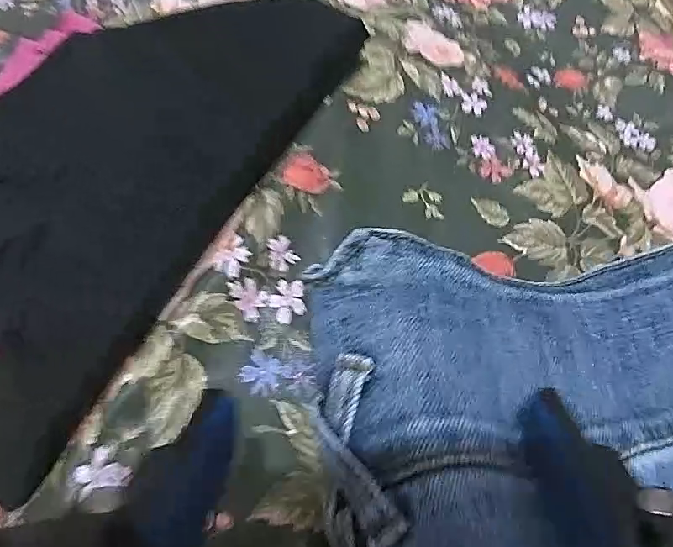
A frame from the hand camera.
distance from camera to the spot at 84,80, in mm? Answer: 281 millimetres.
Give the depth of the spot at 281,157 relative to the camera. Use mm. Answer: 211 millimetres.
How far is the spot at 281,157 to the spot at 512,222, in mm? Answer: 108 millimetres.
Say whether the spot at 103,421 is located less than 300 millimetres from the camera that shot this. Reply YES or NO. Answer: YES.
